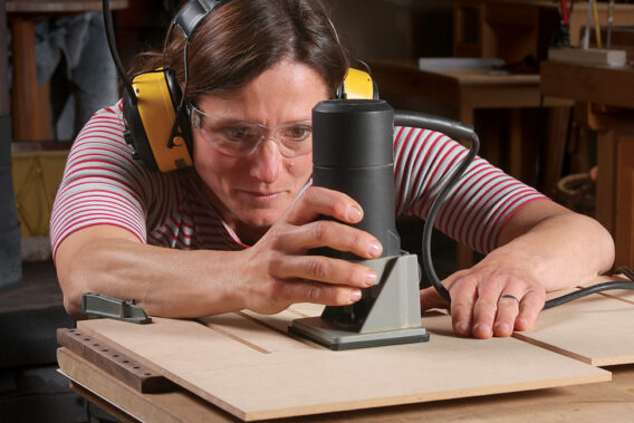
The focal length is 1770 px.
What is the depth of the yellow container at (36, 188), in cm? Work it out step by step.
Edge pixels: (39, 150), (39, 237)
True size ≈ 22.0 cm
Apparent size = 237 − 150 = 87 px
Distance from the camera = focal length × true size / apparent size = 1770 × 22.0 / 87 = 447.6 cm
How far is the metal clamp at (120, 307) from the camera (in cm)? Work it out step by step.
Edge pixels: (81, 308), (150, 318)
True size ≈ 7.0 cm
Apparent size = √((150 − 81)² + (318 − 308)²) = 70 px
Distance from the camera = focal length × true size / apparent size = 1770 × 7.0 / 70 = 177.0 cm
